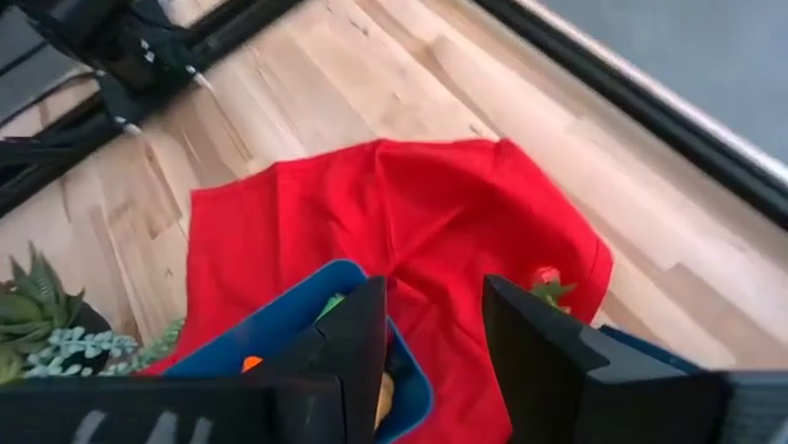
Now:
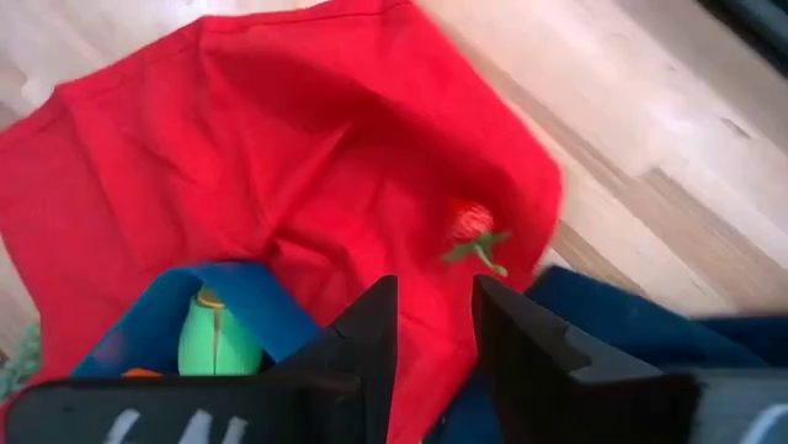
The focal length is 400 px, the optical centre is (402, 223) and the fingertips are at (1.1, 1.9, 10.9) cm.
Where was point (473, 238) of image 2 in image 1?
[546, 284]
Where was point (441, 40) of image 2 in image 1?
[533, 166]
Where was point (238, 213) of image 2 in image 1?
[372, 254]
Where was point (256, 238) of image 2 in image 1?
[383, 272]
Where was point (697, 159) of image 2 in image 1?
[709, 262]
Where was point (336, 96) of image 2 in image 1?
[459, 188]
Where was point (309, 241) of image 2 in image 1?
[417, 282]
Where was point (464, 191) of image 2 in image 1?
[540, 257]
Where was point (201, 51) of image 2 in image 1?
[375, 153]
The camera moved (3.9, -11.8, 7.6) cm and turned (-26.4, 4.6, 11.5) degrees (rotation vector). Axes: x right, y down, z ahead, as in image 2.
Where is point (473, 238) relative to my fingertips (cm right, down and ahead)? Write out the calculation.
Same point in image 1: (546, 284)
Lens distortion: small
Corrected for the turn = (546, 284) rotated by (26.4, -4.6, -11.5) degrees = (507, 69)
Shift in y = 69 - 238 = -169 px
Pixels from centre = 69 - 223 = -154 px
Depth = (focal length · move down - pixels from centre · move ahead) / shift = (400 · (-11.8) - (-154) · 7.6) / (-169) = (-4720 - (-1170.4)) / (-169) = -3549.6 / (-169) = 21.0 cm
Right of the camera = (x - centre x) · depth / focal length = (473 - 402) · 21.0 / 400 = 3.7 cm
Down from the camera = (y - centre y) · depth / focal length = (238 - 223) · 21.0 / 400 = 0.8 cm
From the fingertips = (right, down, depth) - fingertips = (3.7, 0.8, 21.0) - (1.1, 1.9, 10.9) = (2.6, -1.1, 10.1) cm
Between the fingers? no
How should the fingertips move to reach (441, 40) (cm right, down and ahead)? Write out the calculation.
Same point in image 1: (533, 166)
Lens distortion: small
Corrected for the turn = (533, 166) rotated by (26.4, -4.6, -11.5) degrees = (484, -76)
Shift in y = -76 - 40 = -116 px
Pixels from centre = -76 - 223 = -299 px
Depth = (focal length · move down - pixels from centre · move ahead) / shift = (400 · (-11.8) - (-299) · 7.6) / (-116) = (-4720 - (-2272.4)) / (-116) = -2447.6 / (-116) = 21.1 cm
Right of the camera = (x - centre x) · depth / focal length = (441 - 402) · 21.1 / 400 = 2.1 cm
Down from the camera = (y - centre y) · depth / focal length = (40 - 223) · 21.1 / 400 = -9.7 cm
From the fingertips = (right, down, depth) - fingertips = (2.1, -9.7, 21.1) - (1.1, 1.9, 10.9) = (1.0, -11.6, 10.2) cm
Between the fingers? no
